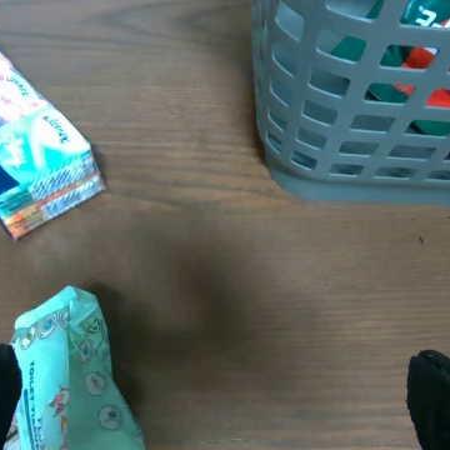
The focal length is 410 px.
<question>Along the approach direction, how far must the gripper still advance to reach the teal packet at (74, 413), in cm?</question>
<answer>about 5.8 centimetres</answer>
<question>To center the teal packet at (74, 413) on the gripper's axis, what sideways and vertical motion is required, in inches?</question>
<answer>left 2.5 inches, then down 3.4 inches</answer>
